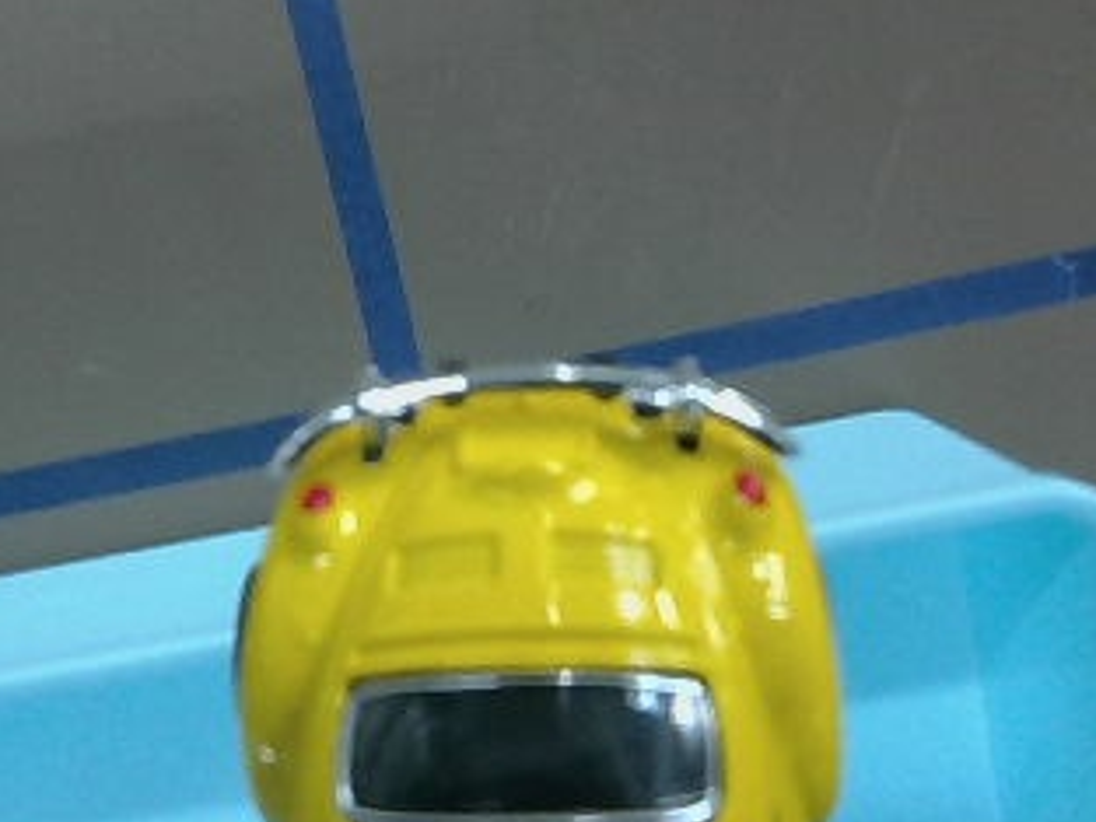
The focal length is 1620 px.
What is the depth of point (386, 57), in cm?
32.4
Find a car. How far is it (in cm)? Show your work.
Position in the image: (540, 659)
Opposite edges: (260, 804), (831, 804)
Size in pixels = 831 - 260 = 571 px
Real size ≈ 4.3 cm
Distance = focal length · real size / size in pixels = 1620 · 4.3 / 571 = 12.2 cm
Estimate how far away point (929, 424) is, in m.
0.316
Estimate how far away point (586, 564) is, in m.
0.115
